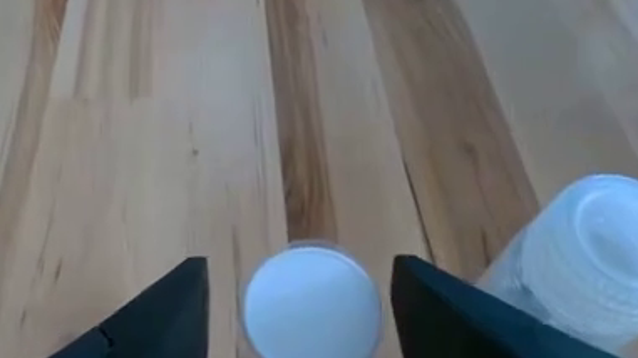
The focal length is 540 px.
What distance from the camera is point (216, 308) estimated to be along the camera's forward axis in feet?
0.525

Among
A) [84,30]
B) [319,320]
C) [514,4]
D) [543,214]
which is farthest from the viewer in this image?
[514,4]

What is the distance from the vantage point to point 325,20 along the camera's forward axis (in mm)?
237

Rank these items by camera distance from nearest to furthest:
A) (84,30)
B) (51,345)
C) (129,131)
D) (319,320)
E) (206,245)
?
1. (319,320)
2. (51,345)
3. (206,245)
4. (129,131)
5. (84,30)

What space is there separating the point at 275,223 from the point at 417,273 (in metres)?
0.087

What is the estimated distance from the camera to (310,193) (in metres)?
0.186

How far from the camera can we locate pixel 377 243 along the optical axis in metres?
0.178

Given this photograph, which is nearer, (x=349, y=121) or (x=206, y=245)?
(x=206, y=245)

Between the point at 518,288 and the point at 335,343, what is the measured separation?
0.055 meters

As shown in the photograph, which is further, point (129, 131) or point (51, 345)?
point (129, 131)

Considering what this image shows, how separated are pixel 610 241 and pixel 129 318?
9.7cm

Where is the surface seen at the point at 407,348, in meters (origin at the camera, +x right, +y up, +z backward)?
(0.016, -0.031, -0.100)

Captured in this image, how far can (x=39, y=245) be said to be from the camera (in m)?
0.164

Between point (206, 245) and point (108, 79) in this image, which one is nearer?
point (206, 245)

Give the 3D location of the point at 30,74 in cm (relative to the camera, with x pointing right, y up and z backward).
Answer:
(-11.4, 4.1, -20.3)

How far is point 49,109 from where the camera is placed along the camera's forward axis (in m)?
0.195

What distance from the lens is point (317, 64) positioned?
22.1cm

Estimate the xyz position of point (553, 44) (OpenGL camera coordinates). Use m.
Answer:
(0.098, 0.057, -0.242)

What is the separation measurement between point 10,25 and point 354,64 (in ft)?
0.477

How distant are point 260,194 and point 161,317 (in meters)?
0.110

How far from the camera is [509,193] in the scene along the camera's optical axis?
0.195 meters

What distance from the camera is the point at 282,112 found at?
205 mm

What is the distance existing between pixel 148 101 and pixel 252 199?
0.059m
